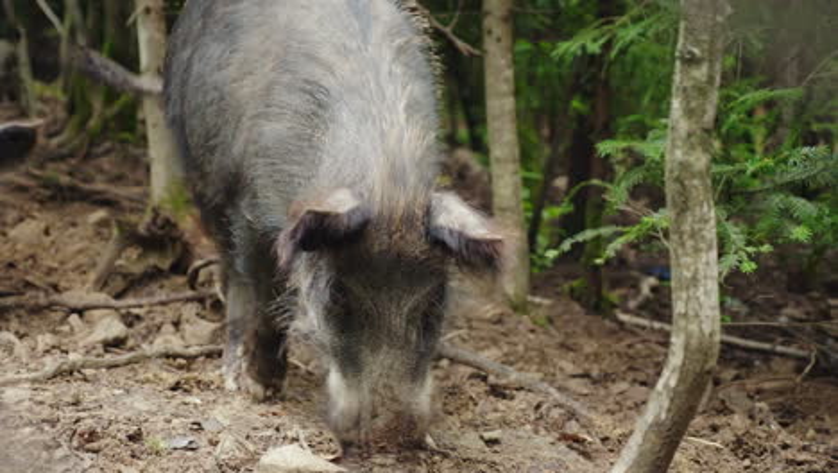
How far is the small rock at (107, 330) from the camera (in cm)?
559.0
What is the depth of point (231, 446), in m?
4.12
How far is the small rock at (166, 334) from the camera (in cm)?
580.5
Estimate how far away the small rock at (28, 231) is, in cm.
693.8
